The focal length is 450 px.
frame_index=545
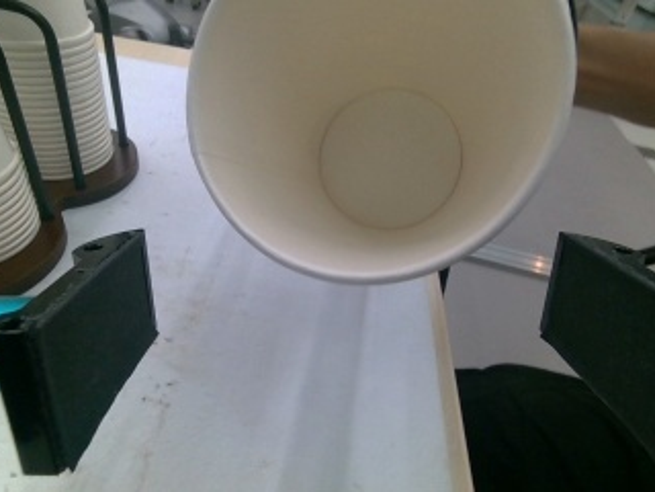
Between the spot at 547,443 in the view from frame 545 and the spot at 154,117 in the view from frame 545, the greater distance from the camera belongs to the spot at 154,117 in the view from frame 545.
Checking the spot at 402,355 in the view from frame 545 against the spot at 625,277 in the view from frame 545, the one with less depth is the spot at 625,277 in the view from frame 545.
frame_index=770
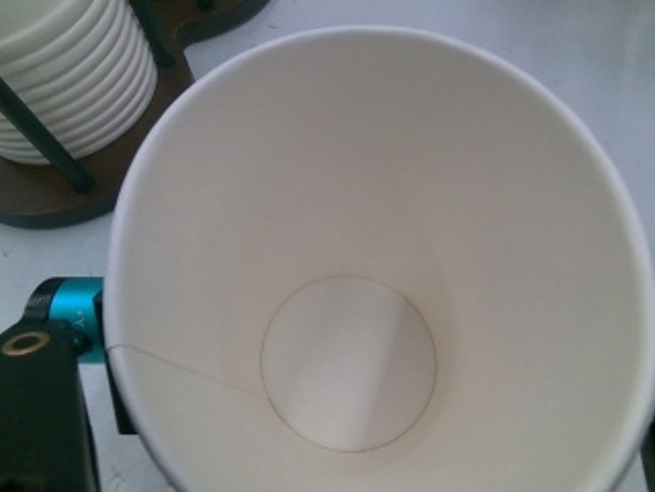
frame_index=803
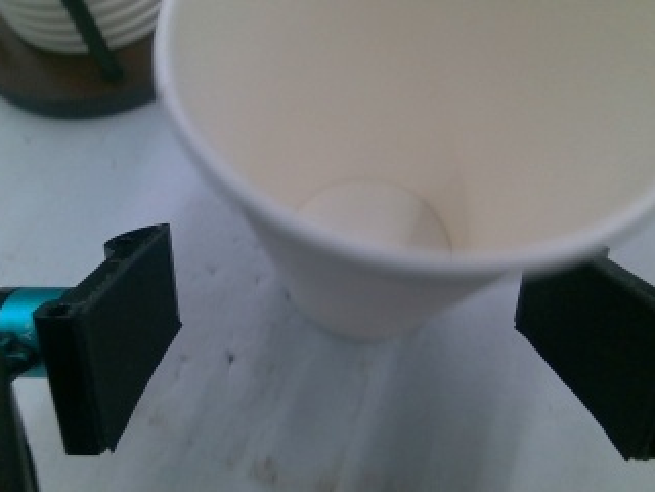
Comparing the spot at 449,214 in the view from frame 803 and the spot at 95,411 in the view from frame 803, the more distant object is the spot at 449,214 in the view from frame 803.
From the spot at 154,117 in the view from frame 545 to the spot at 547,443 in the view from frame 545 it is 449 millimetres.
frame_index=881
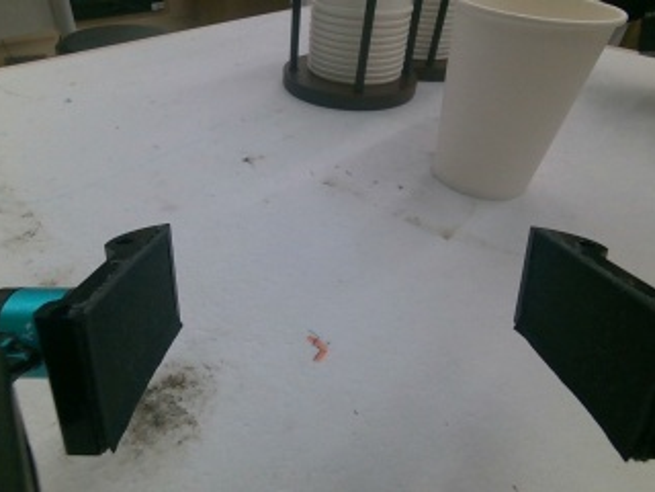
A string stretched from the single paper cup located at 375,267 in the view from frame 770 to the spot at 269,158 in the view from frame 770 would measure 48 millimetres.
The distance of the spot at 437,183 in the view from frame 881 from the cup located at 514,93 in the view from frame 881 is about 64 millimetres.
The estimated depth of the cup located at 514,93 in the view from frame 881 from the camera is 207 millimetres.
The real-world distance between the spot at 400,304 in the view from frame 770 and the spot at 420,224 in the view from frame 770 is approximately 35 millimetres.
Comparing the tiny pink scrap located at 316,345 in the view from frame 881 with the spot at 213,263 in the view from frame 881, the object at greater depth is the spot at 213,263 in the view from frame 881.
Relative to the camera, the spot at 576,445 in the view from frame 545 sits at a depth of 359 millimetres.
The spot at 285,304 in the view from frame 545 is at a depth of 278 millimetres.
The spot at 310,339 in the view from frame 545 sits 262 millimetres from the camera.
